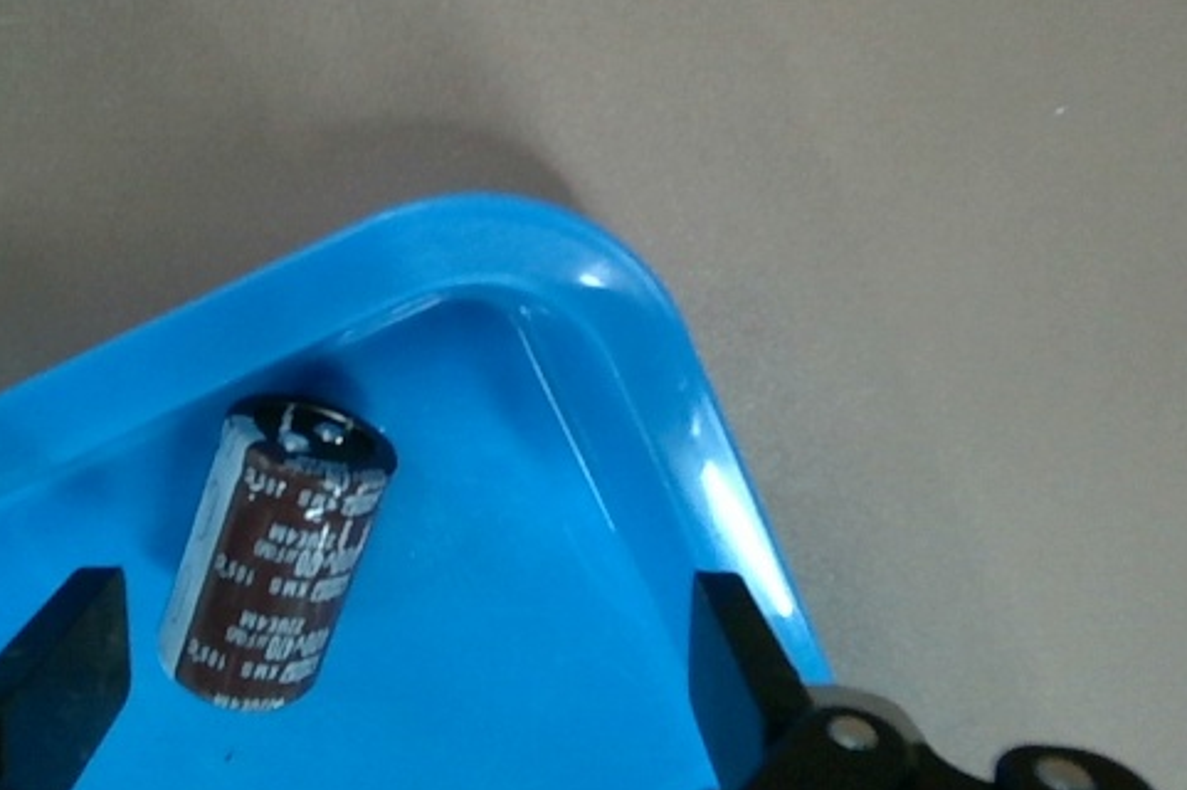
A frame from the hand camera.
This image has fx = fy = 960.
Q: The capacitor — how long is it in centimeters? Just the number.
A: 5
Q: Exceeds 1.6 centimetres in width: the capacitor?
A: yes
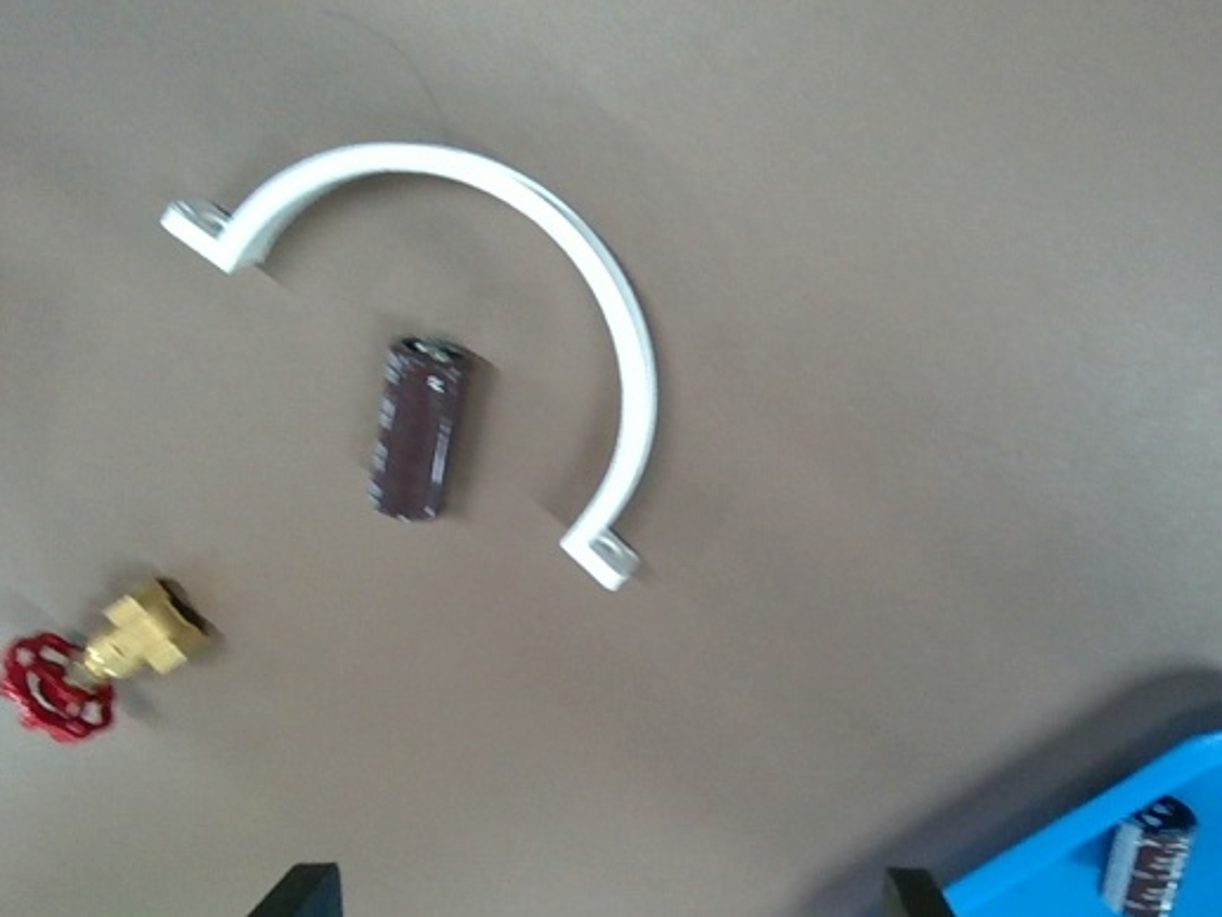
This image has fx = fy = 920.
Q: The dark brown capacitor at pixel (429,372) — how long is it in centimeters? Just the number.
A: 7
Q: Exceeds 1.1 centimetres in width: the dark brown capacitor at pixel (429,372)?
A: yes
